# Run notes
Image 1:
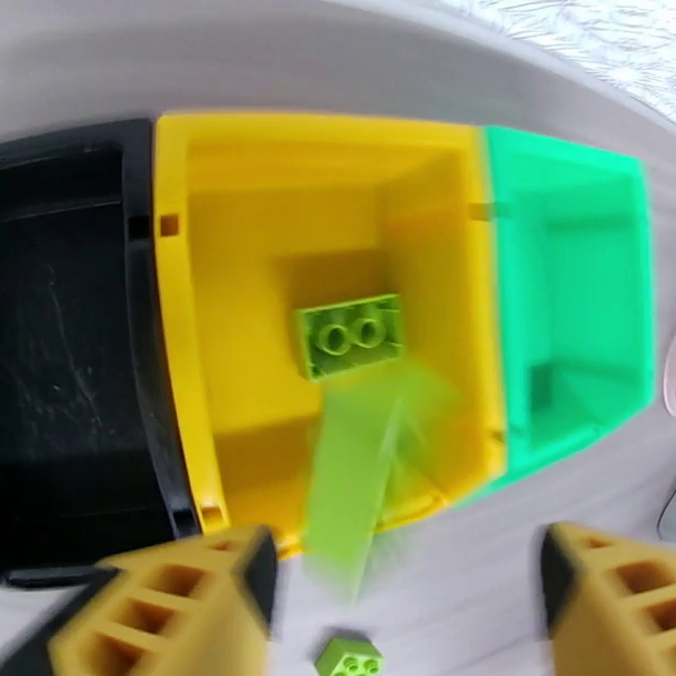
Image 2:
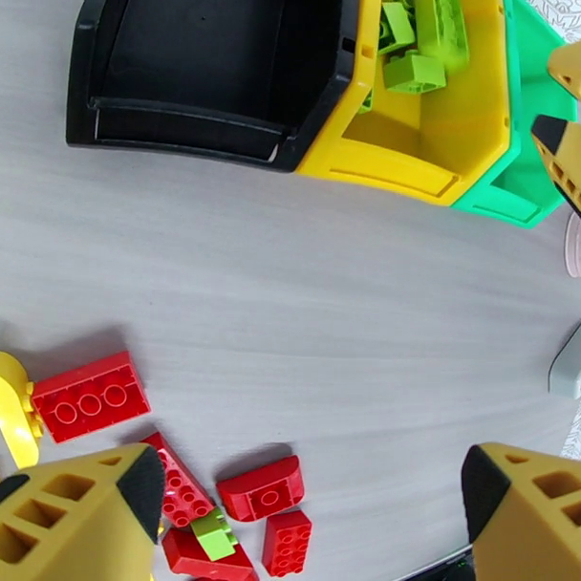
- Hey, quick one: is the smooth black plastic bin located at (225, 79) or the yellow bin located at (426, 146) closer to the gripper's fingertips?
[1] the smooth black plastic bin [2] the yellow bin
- 1
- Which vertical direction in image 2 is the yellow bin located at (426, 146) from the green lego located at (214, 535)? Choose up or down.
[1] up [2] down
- 1
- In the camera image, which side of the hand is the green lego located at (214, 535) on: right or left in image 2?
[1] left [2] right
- 1
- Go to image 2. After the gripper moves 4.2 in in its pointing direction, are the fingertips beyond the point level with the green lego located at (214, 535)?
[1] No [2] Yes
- 2
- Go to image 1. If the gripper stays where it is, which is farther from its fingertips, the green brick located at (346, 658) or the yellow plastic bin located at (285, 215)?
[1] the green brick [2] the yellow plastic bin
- 1
